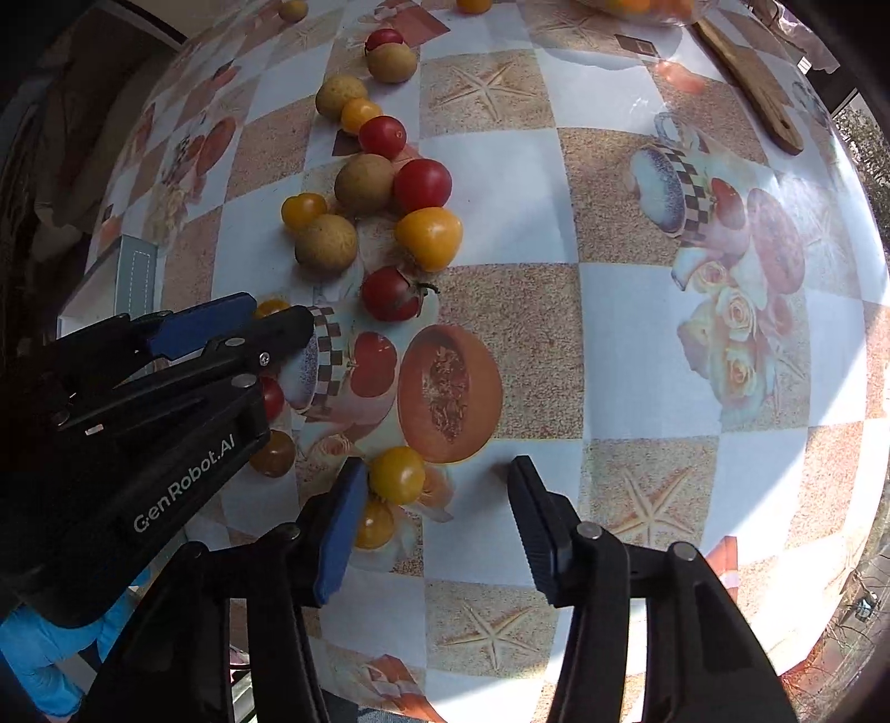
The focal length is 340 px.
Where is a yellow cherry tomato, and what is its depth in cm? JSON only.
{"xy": [396, 475], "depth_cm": 11.9}
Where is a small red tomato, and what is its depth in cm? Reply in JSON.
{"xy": [421, 184], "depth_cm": 11.0}
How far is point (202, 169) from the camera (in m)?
0.165
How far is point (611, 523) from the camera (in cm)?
11.3
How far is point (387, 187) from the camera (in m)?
0.115
